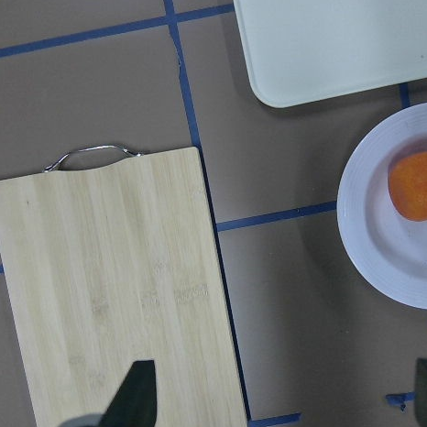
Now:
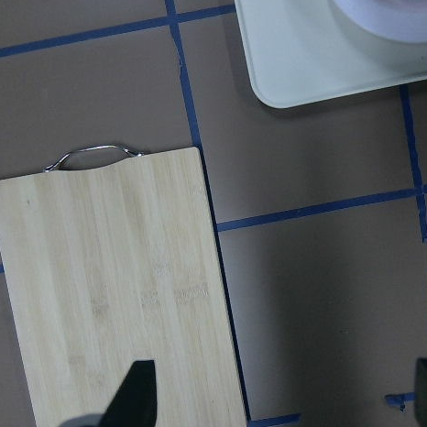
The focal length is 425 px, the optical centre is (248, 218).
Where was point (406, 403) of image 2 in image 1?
[406, 403]
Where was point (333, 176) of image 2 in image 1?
[333, 175]
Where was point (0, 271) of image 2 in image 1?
[0, 272]
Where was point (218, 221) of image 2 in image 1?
[218, 221]
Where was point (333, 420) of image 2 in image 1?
[333, 419]
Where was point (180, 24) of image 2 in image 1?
[178, 23]
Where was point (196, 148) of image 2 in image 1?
[195, 148]
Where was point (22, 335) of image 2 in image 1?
[22, 336]
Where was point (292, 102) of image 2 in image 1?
[291, 101]
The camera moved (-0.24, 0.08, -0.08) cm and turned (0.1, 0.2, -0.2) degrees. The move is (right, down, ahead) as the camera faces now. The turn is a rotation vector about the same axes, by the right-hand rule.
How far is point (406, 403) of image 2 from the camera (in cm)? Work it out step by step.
Same point in image 1: (406, 403)
Lens distortion: small
Corrected for the turn = (406, 403) rotated by (-0.1, -0.2, 0.2) degrees = (404, 404)
Shift in x = 404 - 406 = -2 px, too small to triangulate
Depth by eye ≈ 49.9 cm
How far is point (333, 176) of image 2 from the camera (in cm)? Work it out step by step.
Same point in image 1: (333, 175)
Lens distortion: small
Corrected for the turn = (333, 175) rotated by (-0.1, -0.2, 0.2) degrees = (332, 176)
Shift in x = 332 - 333 = -1 px, too small to triangulate
Depth by eye ≈ 48.1 cm
